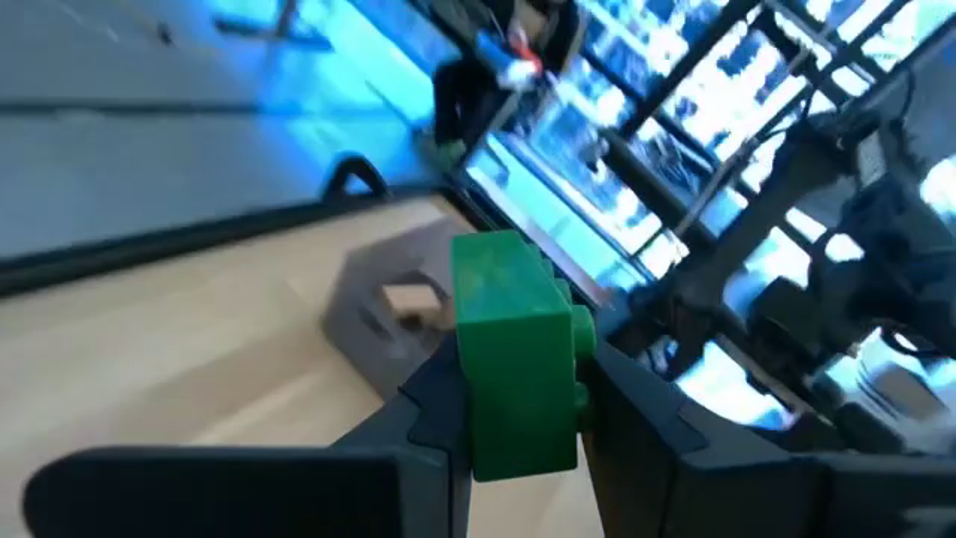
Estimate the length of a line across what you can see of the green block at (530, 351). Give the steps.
Actual size ≈ 2.0 cm
Edges: (459, 360), (574, 347)
Size in the image = √((574 − 459)² + (360 − 347)²) = 116 px
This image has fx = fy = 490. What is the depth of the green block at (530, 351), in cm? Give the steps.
Depth = focal length × actual size ÷ size in the image = 490 × 2.0 ÷ 116 = 8.4 cm
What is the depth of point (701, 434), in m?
0.063
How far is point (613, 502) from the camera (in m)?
0.080
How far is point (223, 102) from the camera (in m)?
2.104
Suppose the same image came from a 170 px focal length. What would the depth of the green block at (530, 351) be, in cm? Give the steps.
Depth = focal length × actual size ÷ size in the image = 170 × 2.0 ÷ 116 = 2.9 cm
